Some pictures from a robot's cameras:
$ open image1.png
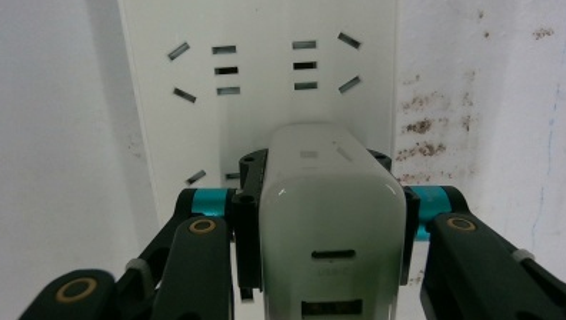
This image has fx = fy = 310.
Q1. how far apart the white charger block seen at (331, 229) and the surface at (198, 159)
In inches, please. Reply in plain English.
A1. Around 2.4in.

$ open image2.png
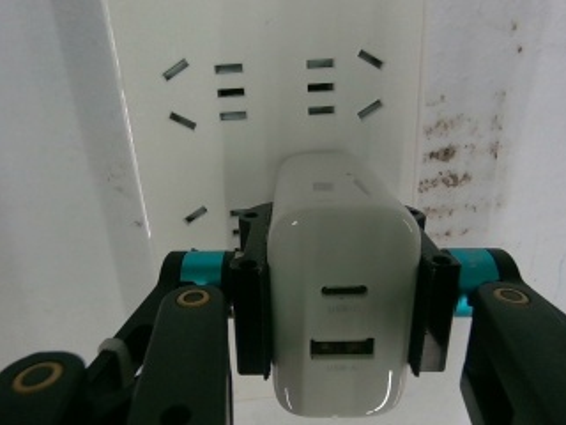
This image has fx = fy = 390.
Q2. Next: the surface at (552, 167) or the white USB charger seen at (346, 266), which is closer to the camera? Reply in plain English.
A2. The white USB charger seen at (346, 266), I think.

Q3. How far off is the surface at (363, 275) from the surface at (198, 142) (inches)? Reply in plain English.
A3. Around 2.5in, point to point.

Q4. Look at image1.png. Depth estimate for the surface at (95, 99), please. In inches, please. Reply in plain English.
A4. Around 5.0in.

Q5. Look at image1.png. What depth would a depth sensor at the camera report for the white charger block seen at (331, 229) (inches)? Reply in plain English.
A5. That's 2.5in.

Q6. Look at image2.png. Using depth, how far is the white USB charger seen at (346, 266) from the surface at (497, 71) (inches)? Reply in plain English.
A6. I get 4.4in.

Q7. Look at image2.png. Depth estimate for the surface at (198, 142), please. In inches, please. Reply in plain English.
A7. Depth: 4.4in.

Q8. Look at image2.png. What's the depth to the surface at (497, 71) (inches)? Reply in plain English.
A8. Maybe 5.5in.

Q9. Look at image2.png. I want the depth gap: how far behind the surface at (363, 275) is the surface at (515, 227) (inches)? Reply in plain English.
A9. 3.4in, approximately.

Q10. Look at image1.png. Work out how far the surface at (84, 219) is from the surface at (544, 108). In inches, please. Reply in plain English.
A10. About 8.4in apart.

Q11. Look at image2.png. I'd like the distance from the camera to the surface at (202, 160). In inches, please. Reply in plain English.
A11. 4.5in, roughly.

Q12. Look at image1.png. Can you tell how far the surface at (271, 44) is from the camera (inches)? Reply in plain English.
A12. It's about 3.8in away.

